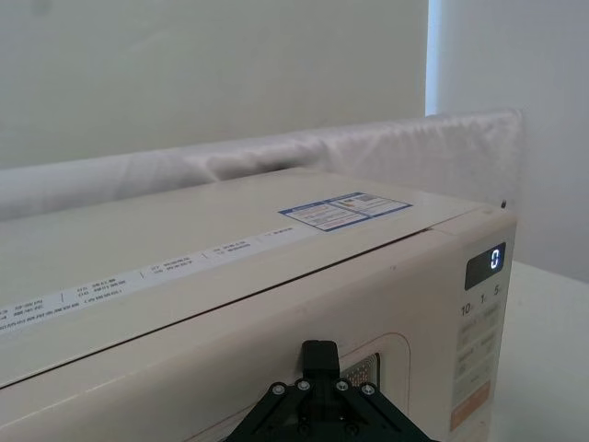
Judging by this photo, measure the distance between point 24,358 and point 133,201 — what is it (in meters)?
0.240

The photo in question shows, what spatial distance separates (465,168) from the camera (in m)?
0.729

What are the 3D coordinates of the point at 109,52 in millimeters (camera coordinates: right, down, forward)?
(-237, -213, 454)

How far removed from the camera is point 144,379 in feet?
0.469

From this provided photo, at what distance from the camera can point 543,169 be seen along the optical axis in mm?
760

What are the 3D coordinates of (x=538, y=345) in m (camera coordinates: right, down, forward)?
(0.331, 0.171, 0.496)

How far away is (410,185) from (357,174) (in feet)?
0.439

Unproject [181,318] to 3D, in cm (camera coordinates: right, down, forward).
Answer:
(-5.3, 4.4, 16.5)

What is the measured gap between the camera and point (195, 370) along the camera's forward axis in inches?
5.92

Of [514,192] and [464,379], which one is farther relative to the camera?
[514,192]

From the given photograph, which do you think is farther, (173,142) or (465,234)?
(173,142)

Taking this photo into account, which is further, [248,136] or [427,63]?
[427,63]

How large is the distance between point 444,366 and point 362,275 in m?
0.126

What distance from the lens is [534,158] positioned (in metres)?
0.770

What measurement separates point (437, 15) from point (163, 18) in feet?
2.107

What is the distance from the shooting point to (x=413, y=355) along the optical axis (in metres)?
0.229

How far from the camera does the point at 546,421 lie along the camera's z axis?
15.10 inches

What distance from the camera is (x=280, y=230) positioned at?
0.843ft

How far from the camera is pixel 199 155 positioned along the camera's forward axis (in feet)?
1.425

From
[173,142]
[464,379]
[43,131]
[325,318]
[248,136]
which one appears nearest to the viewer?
[325,318]

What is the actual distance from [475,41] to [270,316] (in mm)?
877

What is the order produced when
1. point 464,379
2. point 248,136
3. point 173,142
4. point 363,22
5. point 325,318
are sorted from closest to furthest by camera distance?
point 325,318 → point 464,379 → point 173,142 → point 248,136 → point 363,22

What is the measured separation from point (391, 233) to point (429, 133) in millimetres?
477
